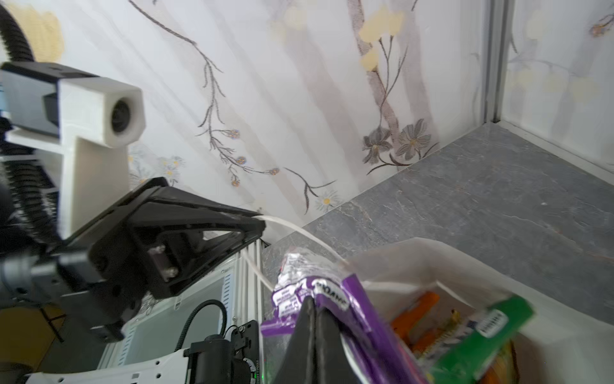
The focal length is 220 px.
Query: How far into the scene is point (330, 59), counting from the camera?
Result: Around 42cm.
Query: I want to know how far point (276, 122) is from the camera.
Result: The camera is 47cm from point (276, 122).
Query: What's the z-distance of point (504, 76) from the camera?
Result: Depth: 49cm.
